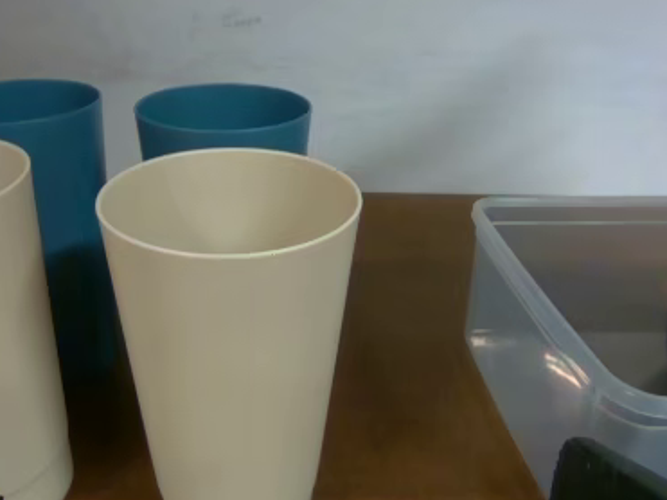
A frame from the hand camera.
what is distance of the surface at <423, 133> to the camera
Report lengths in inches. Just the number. 24.5
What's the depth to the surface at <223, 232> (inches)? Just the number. 9.9
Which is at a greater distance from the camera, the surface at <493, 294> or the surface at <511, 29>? surface at <511, 29>
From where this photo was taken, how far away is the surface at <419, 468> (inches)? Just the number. 12.4
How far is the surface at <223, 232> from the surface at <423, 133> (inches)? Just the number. 16.2
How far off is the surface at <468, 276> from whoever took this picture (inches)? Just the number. 19.6
